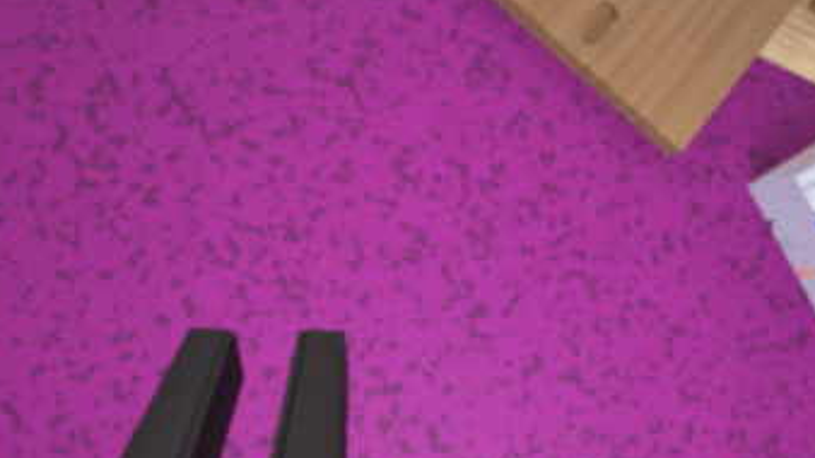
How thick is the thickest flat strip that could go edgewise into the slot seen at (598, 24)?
10 millimeters.

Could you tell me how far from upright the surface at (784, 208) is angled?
0°.

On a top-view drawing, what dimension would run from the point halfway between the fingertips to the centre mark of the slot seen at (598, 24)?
167 millimeters.

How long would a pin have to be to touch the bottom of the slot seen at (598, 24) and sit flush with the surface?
4 millimeters.

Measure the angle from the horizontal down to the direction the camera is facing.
81°.

